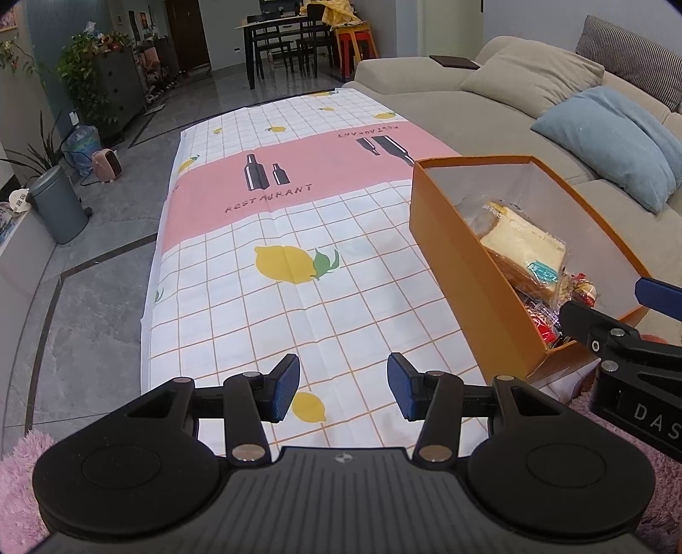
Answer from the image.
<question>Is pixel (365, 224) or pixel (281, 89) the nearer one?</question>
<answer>Pixel (365, 224)</answer>
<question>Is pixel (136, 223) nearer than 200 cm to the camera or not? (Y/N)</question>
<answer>Y</answer>
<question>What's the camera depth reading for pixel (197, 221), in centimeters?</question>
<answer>Around 52.7 cm</answer>
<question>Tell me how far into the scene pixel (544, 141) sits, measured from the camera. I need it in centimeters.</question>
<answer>Around 66.6 cm</answer>
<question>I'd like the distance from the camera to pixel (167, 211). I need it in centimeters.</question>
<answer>Around 59.1 cm</answer>
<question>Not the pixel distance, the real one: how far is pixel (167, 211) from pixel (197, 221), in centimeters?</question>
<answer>Around 13.4 cm</answer>
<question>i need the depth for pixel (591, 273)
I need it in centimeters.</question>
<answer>Around 33.9 cm</answer>
